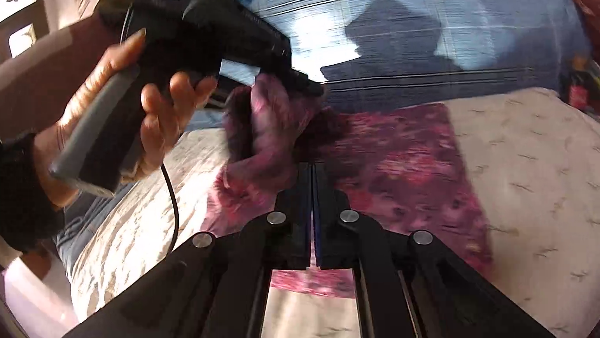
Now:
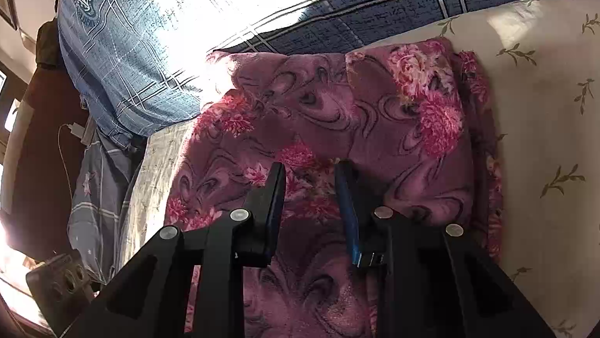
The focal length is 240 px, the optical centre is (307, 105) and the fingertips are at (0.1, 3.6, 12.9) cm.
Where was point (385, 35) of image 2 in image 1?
[418, 102]
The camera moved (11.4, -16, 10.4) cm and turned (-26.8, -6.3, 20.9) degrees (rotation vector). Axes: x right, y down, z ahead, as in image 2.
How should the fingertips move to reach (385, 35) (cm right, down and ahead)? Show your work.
In image 1: (418, 102)
Lens distortion: small
Without the rotation = (418, 102) rotated by (26.8, 6.3, -20.9) degrees = (441, -81)
Shift in y = -81 - 35 = -116 px
Pixels from centre = -81 - 105 = -186 px
Depth = (focal length × move down - pixels from centre × move ahead) / shift = (240 × (-16) - (-186) × 10.4) / (-116) = (-3840 - (-1934.4)) / (-116) = -1905.6 / (-116) = 16.4 cm
Right of the camera ≈ 5.7 cm
Down from the camera ≈ -5.1 cm
From the fingertips = (right, down, depth) - fingertips = (5.7, -5.1, 16.4) - (0.1, 3.6, 12.9) = (5.6, -8.7, 3.5) cm
Between the fingers? no
